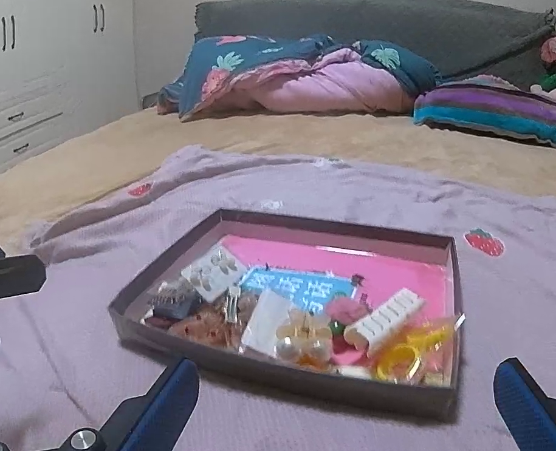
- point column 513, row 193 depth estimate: 24.0 in.
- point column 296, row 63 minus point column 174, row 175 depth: 24.5 in.
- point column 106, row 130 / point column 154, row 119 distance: 8.5 in.
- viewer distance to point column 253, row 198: 23.2 in.
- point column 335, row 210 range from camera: 21.1 in.
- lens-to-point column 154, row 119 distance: 59.5 in.
